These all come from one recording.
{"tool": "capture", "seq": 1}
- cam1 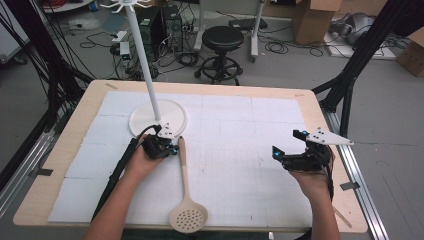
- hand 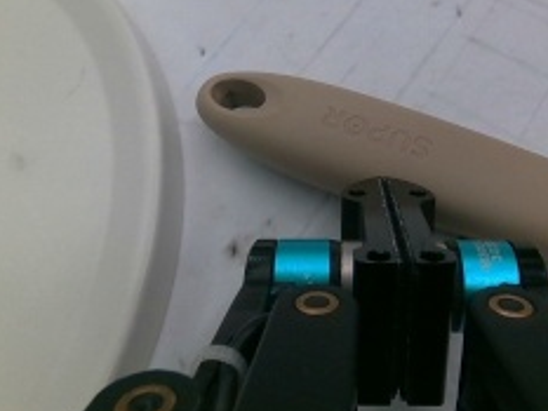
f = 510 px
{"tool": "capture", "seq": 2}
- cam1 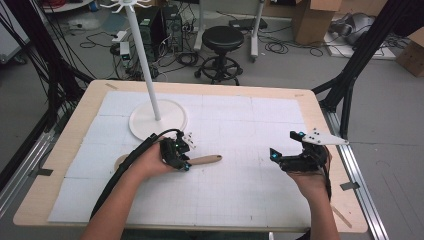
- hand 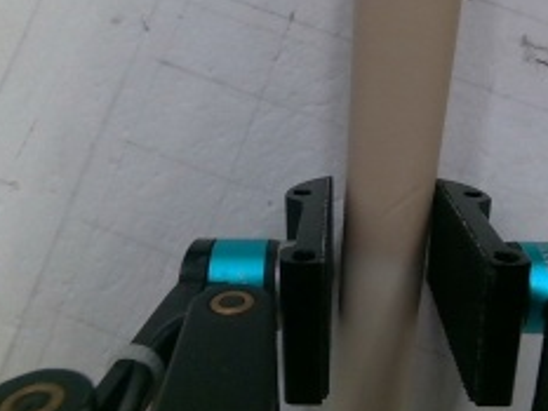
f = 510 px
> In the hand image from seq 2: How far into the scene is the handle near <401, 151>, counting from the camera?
Around 84 mm.
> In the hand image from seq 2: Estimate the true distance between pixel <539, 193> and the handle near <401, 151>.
Around 43 mm.
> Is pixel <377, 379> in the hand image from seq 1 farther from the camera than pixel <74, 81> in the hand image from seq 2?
Nope.
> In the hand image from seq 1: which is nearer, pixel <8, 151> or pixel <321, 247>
Pixel <321, 247>.
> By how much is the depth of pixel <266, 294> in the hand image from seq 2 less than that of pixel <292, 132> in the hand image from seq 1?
29 mm.
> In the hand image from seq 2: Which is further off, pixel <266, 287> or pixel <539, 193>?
Pixel <539, 193>.
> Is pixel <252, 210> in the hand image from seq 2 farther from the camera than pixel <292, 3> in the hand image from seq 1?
Nope.
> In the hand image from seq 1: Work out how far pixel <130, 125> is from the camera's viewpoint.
Around 128 mm.
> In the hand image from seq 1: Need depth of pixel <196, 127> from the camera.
Around 135 mm.
